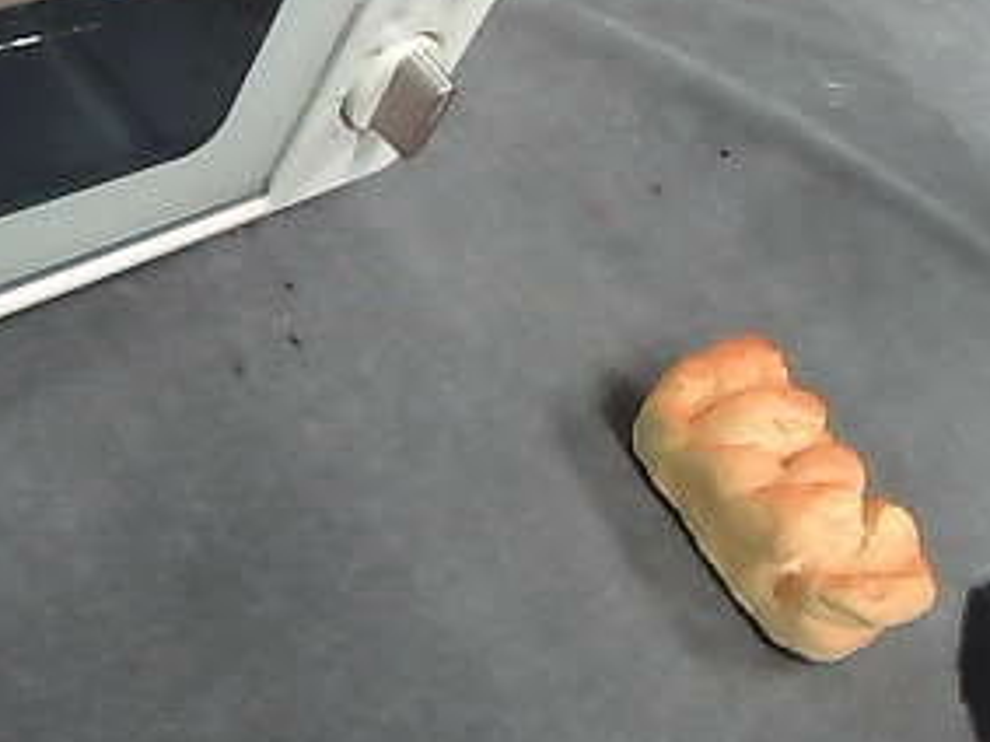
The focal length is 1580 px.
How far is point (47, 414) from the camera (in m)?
0.445
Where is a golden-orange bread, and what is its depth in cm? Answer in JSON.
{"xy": [823, 561], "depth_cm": 47.4}
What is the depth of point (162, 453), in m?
0.452
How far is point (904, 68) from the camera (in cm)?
77.5
